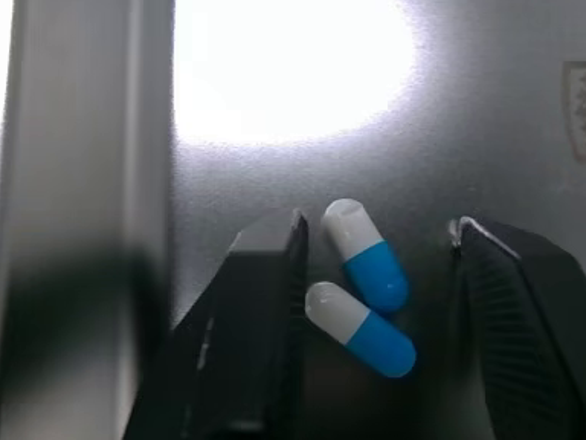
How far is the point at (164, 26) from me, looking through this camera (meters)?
0.109 meters

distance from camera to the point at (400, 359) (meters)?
0.101 meters

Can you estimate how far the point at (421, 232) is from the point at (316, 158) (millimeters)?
23 millimeters

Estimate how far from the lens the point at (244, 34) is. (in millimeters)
109 millimeters

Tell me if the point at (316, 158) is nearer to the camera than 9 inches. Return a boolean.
true

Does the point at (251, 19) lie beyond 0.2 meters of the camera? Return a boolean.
false

